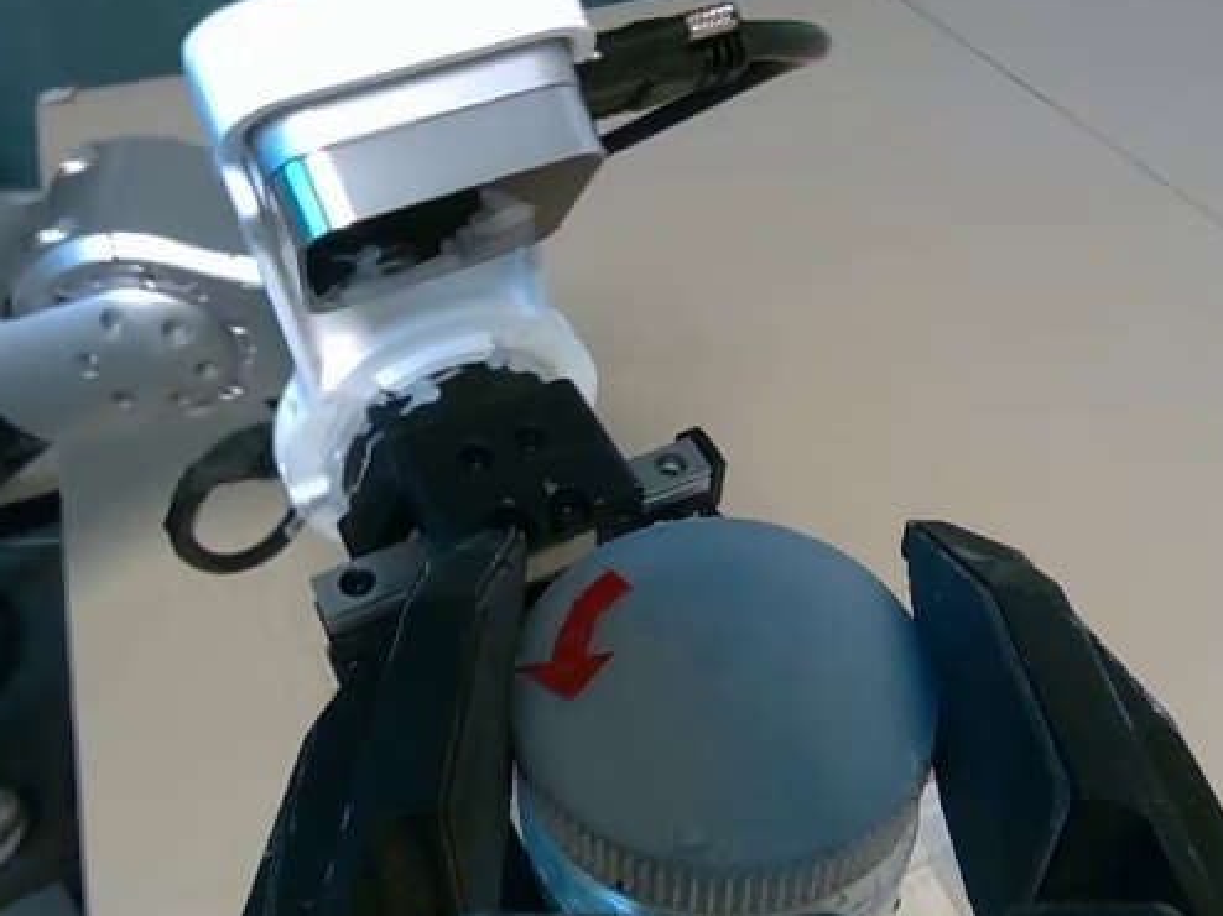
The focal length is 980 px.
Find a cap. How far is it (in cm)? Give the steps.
Location: (716, 701)
Edge pixels: (515, 760), (934, 723)
Size in the image = sqrt((934 - 515)**2 + (760 - 723)**2) = 421 px
True size ~ 4.7 cm
Depth = focal length * true size / size in the image = 980 * 4.7 / 421 = 10.9 cm
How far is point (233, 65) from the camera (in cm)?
13.2
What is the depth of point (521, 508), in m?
0.161
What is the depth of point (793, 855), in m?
0.102
